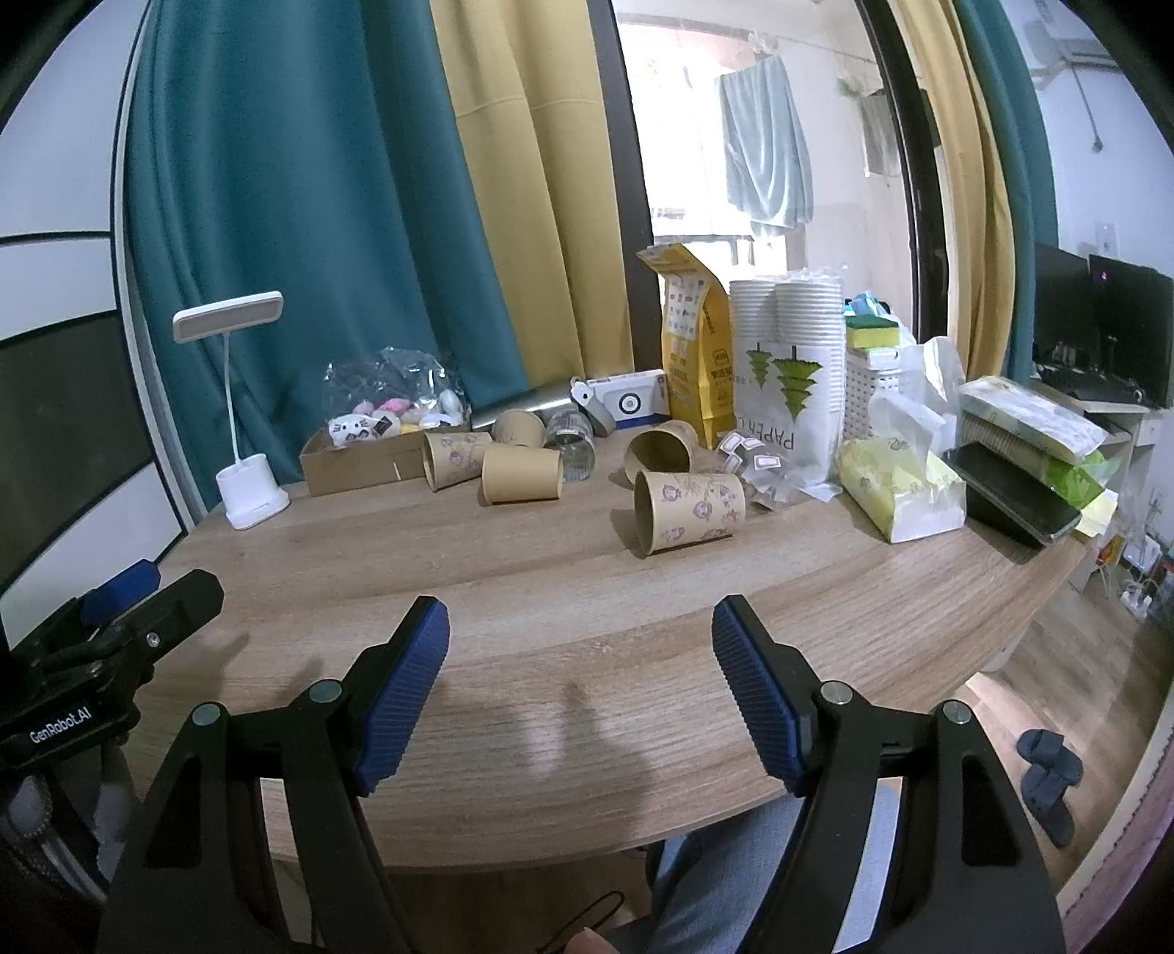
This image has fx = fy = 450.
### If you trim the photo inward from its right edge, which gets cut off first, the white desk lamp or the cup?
the cup

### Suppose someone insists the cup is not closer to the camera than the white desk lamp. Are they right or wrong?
wrong

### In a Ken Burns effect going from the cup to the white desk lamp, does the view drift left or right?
left

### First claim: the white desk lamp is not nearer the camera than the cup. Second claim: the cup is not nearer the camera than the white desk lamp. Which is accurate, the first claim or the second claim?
the first claim

